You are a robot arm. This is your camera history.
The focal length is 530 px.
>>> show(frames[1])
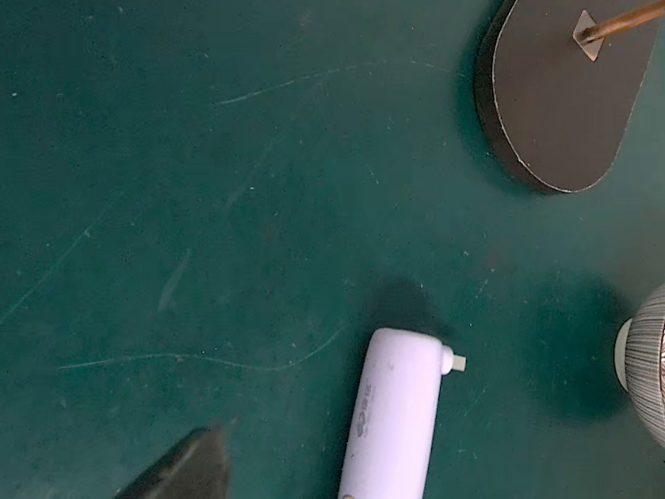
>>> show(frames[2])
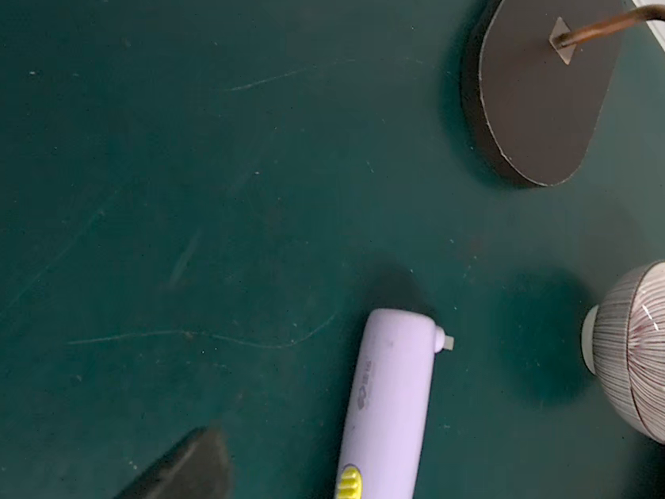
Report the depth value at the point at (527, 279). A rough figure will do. About 14 in.
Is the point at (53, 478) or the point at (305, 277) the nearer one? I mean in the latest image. The point at (53, 478) is closer to the camera.
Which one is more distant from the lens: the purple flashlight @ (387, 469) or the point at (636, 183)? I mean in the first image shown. I think the point at (636, 183).
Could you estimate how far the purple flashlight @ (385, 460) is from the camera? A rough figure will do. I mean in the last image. Its depth is about 10 in.
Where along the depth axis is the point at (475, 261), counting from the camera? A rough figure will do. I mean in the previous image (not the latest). Maybe 12 in.
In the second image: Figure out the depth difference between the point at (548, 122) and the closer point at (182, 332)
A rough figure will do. That's about 3 in.
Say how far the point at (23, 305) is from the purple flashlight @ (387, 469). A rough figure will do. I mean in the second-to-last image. Just about 6 in.
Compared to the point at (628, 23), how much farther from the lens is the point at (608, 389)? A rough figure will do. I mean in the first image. That's about 2 in.
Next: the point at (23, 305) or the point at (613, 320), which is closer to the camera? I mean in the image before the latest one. The point at (23, 305).
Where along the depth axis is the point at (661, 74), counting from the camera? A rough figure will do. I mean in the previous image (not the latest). 15 in or so.
